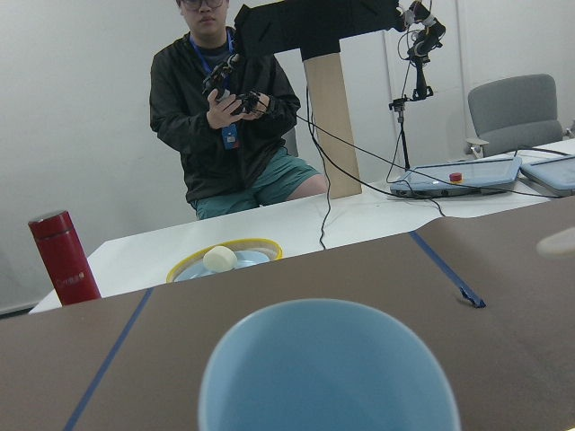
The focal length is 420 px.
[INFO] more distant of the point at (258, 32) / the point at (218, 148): point at (218, 148)
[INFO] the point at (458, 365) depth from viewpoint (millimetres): 342
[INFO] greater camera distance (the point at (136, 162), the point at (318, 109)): point at (136, 162)
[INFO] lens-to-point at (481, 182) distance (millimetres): 973
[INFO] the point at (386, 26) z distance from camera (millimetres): 1087
